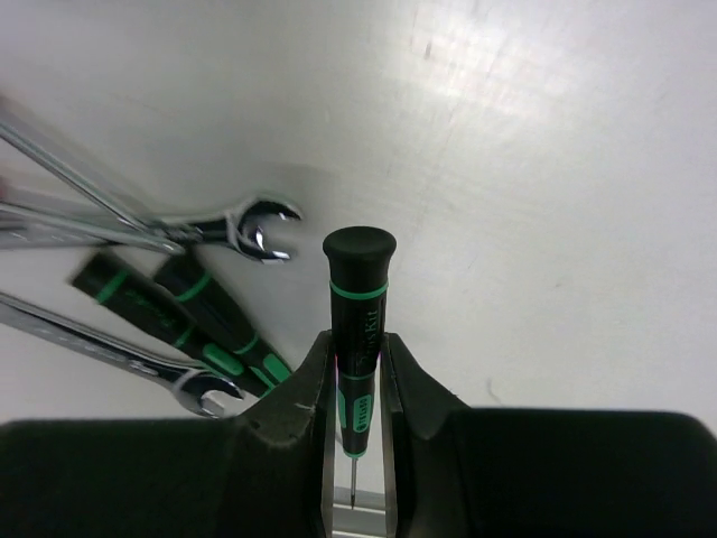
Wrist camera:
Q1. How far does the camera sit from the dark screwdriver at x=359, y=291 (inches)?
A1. 4.6

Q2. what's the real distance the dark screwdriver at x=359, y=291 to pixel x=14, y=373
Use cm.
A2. 19.6

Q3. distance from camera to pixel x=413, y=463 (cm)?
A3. 5.8

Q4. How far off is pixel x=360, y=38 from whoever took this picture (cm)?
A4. 15.0

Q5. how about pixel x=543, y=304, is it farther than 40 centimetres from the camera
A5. No

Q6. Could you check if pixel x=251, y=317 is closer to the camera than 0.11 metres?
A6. No

